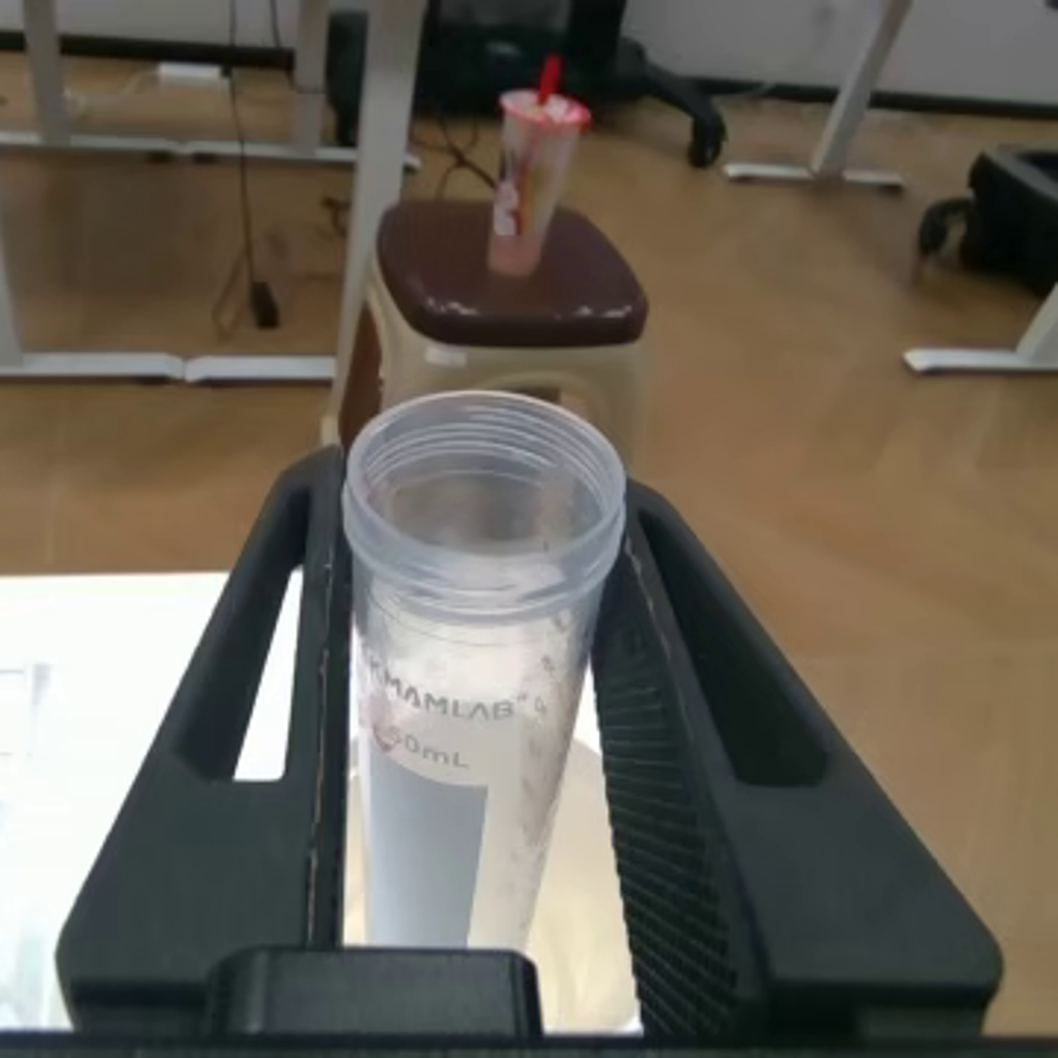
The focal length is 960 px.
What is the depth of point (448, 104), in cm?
268.9
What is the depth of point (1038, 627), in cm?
144.5
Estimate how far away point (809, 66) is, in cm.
307.9
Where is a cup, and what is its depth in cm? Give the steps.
Position in the image: (548, 121)
Endpoints: (532, 270), (546, 101)
Span in the image = √((546 - 532)² + (270 - 101)²) = 170 px
Physical span ≈ 17.5 cm
Distance = focal length × physical span / span in the image = 960 × 17.5 / 170 = 98.8 cm
